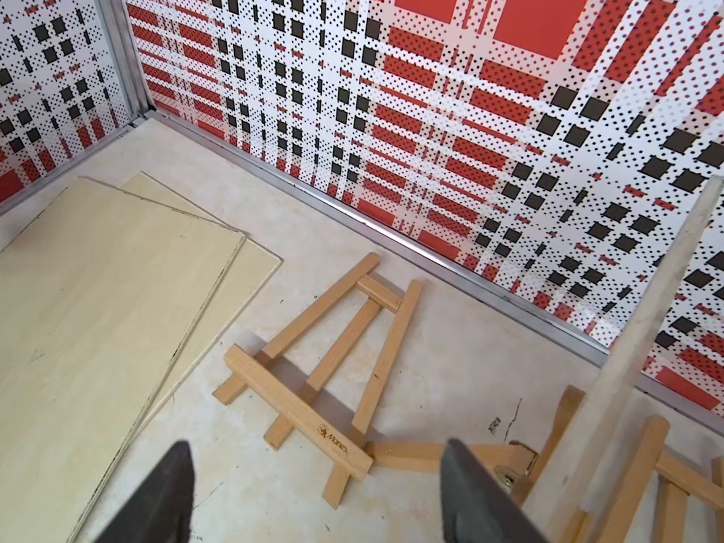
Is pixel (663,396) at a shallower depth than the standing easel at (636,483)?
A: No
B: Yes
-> A
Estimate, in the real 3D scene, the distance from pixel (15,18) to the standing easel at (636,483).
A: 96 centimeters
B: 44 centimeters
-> A
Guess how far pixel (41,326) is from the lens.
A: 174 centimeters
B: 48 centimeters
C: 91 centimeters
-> B
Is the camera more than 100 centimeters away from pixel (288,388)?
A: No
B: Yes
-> A
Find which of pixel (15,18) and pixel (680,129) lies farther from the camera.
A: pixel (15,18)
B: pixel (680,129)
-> A
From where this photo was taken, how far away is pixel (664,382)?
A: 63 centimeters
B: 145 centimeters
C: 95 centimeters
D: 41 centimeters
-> A
